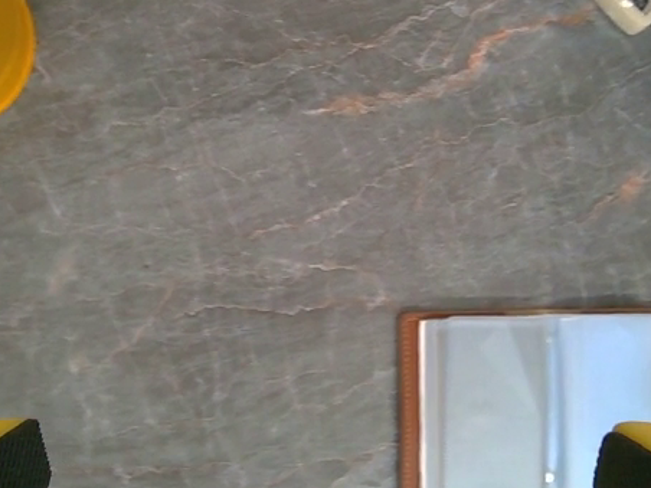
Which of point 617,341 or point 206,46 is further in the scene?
point 617,341

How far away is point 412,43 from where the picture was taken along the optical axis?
300 mm

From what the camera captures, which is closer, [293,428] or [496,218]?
[293,428]

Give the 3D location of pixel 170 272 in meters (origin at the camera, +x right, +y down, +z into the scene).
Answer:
(-0.076, 0.014, 0.277)

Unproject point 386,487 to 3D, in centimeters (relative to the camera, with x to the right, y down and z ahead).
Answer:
(3.1, 12.5, 29.3)

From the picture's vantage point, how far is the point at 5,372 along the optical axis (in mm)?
263

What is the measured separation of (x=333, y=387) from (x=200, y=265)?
0.299 feet

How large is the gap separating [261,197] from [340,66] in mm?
80

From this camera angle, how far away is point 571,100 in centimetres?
31.4

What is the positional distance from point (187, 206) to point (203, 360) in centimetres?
7.6

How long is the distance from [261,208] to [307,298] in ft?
0.169

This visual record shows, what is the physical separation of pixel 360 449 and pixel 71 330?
0.155 metres

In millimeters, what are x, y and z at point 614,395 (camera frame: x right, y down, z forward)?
(152, 80, 300)

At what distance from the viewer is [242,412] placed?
28.1cm

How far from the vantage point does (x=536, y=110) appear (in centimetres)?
31.1

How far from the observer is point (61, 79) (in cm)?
27.0

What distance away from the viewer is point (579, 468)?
29.7cm

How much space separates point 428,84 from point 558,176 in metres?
0.088

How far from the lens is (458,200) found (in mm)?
302

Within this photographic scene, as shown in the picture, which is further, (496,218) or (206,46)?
(496,218)

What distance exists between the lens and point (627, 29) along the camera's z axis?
1.041 feet
